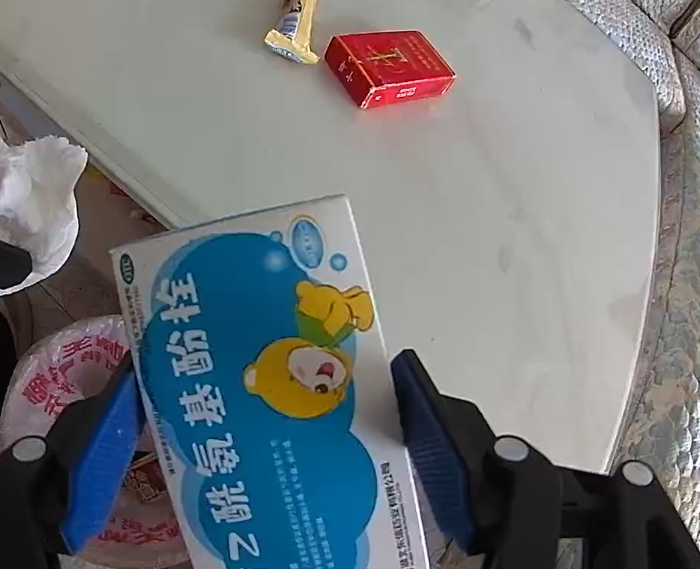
The distance from the camera to the bin at (71, 372) is 43.6 cm.
The depth of point (520, 208) exceeds that of the blue-and-white medicine box at (274, 410) by 23.1 cm.
Point (159, 416) lies at a distance from the blue-and-white medicine box at (274, 410) of about 2.7 cm.
The depth of point (547, 125) is 39.3 cm.
Looking through the camera, point (556, 7) is about 54.3 cm away.
